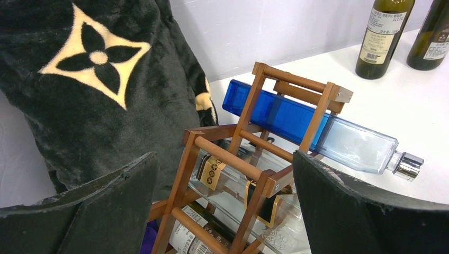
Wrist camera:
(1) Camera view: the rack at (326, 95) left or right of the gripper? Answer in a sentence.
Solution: For the rack, it's right.
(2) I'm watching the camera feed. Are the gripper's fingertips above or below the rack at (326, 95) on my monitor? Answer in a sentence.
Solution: In the image, the gripper's fingertips are below the rack at (326, 95).
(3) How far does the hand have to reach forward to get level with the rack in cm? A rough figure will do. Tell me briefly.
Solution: Approximately 13 cm.
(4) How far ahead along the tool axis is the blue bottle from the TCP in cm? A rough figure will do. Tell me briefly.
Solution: Roughly 10 cm.
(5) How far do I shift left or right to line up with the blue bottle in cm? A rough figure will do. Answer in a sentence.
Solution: That's 19 cm right.
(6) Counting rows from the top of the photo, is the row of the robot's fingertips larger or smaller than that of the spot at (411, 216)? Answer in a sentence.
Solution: The row number is smaller for the robot's fingertips.
